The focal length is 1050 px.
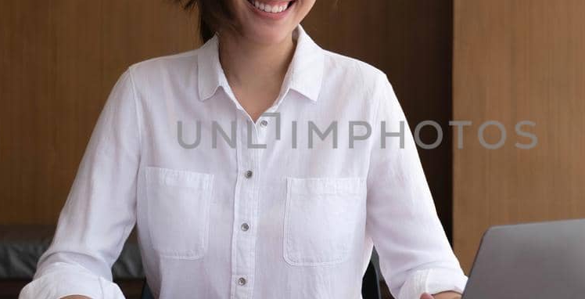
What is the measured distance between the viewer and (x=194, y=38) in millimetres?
3912

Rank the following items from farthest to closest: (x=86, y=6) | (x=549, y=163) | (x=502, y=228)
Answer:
(x=86, y=6), (x=549, y=163), (x=502, y=228)

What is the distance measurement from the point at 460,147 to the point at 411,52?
686 millimetres

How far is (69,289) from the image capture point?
1551mm

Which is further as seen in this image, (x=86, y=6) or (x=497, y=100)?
(x=86, y=6)

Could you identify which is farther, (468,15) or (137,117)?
(468,15)

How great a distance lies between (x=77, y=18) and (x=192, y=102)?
2.15 m

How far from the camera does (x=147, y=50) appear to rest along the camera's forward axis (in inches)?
155

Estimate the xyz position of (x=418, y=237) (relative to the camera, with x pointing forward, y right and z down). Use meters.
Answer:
(1.83, 0.22, 0.15)

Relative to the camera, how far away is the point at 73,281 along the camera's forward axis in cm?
160

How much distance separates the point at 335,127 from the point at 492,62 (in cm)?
150

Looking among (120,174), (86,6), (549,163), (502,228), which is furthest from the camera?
(86,6)

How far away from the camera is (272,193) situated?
1871mm

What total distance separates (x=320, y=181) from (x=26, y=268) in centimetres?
191

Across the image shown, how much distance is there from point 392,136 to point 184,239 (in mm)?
411

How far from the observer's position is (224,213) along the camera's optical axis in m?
1.87

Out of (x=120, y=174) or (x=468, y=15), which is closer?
(x=120, y=174)

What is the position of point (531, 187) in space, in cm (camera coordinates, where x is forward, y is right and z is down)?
(328, 75, 12)

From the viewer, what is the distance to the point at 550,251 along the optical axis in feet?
3.68

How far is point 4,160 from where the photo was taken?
3.99 meters

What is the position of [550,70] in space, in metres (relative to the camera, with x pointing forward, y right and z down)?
(3.23, 0.80, -0.25)

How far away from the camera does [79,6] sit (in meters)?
3.93

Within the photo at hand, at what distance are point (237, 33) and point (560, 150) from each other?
162 centimetres
